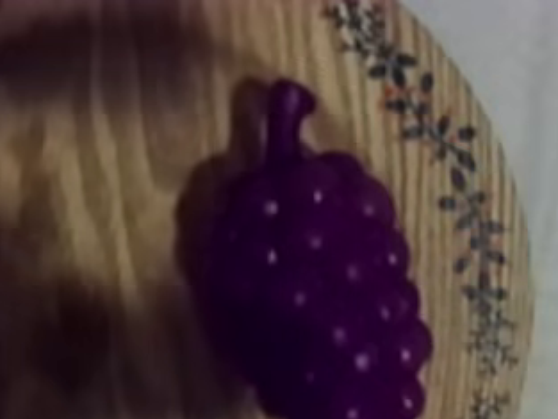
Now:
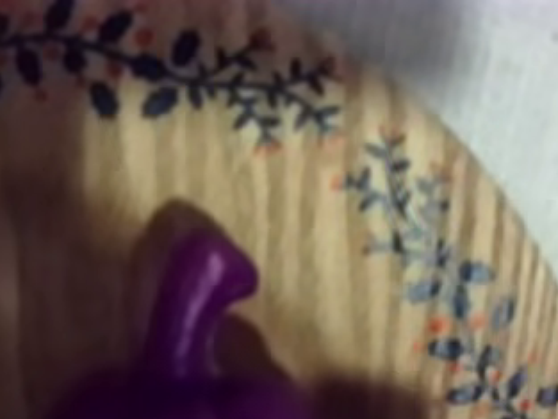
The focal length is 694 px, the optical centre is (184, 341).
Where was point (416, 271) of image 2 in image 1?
[371, 61]
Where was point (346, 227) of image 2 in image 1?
[325, 31]
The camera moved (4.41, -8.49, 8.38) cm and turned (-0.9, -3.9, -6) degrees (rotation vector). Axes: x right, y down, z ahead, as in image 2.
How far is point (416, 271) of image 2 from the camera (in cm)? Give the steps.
Same point in image 1: (371, 61)
Lens distortion: too large to triangulate
Estimated depth ≈ 13.8 cm
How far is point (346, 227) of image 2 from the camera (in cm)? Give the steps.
Same point in image 1: (325, 31)
Lens distortion: too large to triangulate
Estimated depth ≈ 13.6 cm
